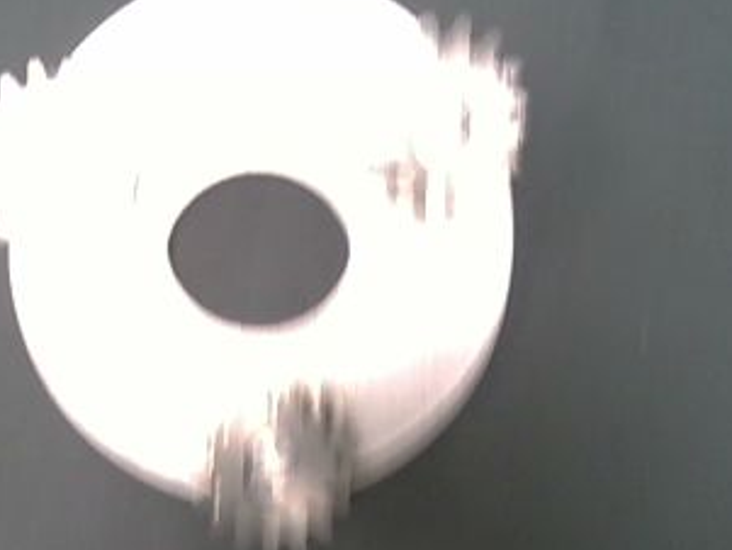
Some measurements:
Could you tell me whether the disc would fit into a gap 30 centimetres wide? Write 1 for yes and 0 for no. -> 1
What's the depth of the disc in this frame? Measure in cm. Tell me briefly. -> The scene depth at the disc is 25.8 centimetres.
